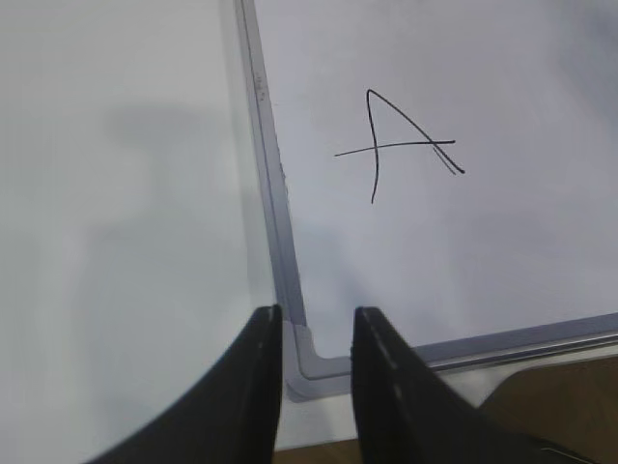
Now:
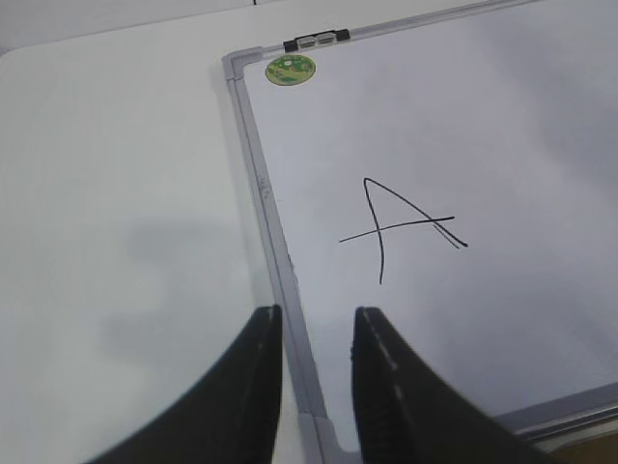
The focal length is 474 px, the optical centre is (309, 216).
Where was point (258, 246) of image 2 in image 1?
[250, 153]
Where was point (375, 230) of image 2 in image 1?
[372, 147]
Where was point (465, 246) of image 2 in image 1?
[462, 172]
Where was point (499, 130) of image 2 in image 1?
[516, 50]
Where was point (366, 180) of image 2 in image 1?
[369, 92]
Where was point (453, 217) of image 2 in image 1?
[453, 142]
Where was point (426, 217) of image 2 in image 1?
[426, 139]
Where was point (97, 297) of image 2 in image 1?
[80, 188]
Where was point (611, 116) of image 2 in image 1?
out of view
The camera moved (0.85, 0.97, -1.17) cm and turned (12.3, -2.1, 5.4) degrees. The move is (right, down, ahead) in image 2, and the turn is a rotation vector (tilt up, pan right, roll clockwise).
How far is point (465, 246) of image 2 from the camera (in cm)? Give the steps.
In image 1: (462, 172)
Lens distortion: small
Corrected for the turn = (462, 172) rotated by (-12.3, 2.1, -5.4) degrees = (481, 259)
Shift in x = 481 - 465 = 16 px
Pixels from centre = 481 - 309 = 172 px
Depth = (focal length × move right - pixels from centre × move ahead) / shift = (474 × 0.85 - 172 × (-1.17)) / 16 = (402.9 - (-201.24)) / 16 = 604.14 / 16 = 37.8 cm
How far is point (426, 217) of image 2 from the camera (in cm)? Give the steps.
In image 1: (426, 139)
Lens distortion: small
Corrected for the turn = (426, 139) rotated by (-12.3, 2.1, -5.4) degrees = (440, 230)
Shift in x = 440 - 426 = 14 px
Pixels from centre = 440 - 309 = 131 px
Depth = (focal length × move right - pixels from centre × move ahead) / shift = (474 × 0.85 - 131 × (-1.17)) / 14 = (402.9 - (-153.27)) / 14 = 556.17 / 14 = 39.7 cm
